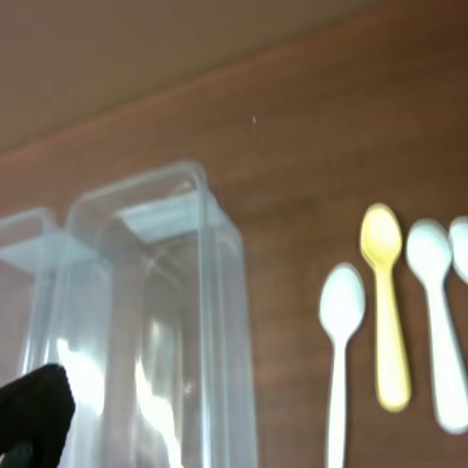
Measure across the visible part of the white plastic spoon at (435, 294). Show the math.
True span ≈ 16.1 cm
Edge pixels: (423, 219), (458, 434)
Span in pixels = sqrt((458 - 423)^2 + (434 - 219)^2) = 218 px
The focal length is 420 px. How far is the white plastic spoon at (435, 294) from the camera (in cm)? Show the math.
Depth = focal length * true span / span in pixels = 420 * 16.1 / 218 = 31.0 cm
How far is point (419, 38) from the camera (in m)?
0.443
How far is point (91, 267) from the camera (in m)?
0.390
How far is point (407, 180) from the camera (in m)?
0.377
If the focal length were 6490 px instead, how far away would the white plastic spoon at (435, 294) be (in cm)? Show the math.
Depth = focal length * true span / span in pixels = 6490 * 16.1 / 218 = 479.3 cm
